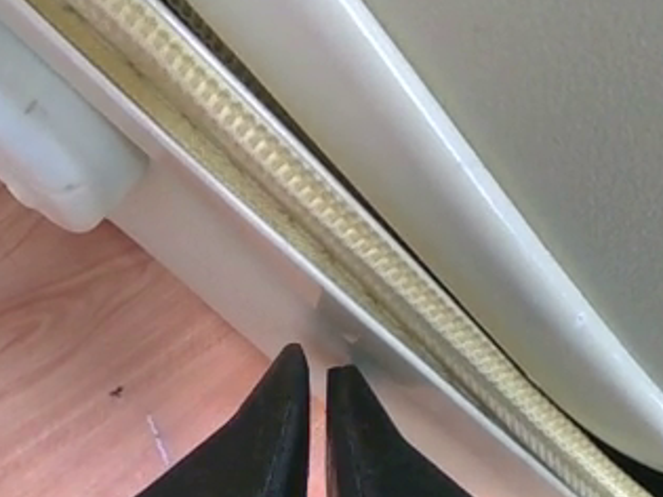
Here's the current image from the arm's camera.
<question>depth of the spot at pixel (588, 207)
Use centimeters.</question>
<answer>10.8</answer>
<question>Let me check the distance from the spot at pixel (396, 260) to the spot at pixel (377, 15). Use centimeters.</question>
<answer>3.5</answer>
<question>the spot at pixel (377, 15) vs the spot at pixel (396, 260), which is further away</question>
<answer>spot at pixel (396, 260)</answer>
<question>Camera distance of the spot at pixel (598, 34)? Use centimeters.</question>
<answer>9.2</answer>
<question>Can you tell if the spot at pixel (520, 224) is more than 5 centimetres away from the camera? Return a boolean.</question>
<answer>true</answer>
